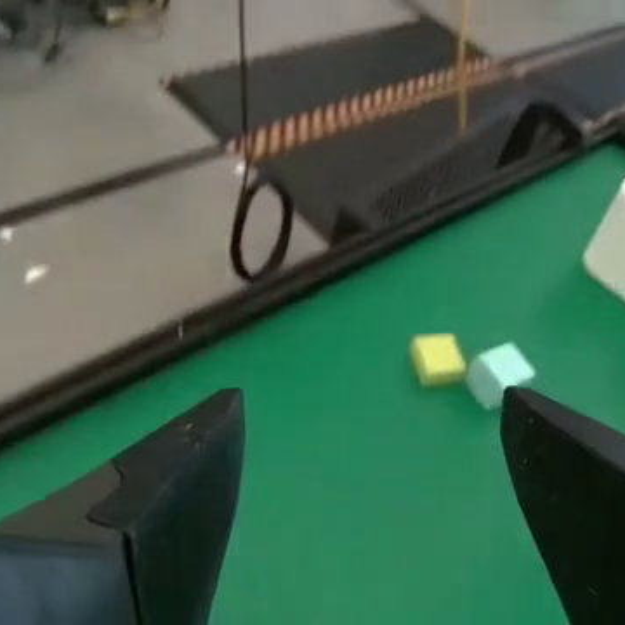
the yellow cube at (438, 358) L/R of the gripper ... right
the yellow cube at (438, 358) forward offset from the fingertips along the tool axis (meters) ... 0.256
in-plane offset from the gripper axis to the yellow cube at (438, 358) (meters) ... right by 0.064 and down by 0.102
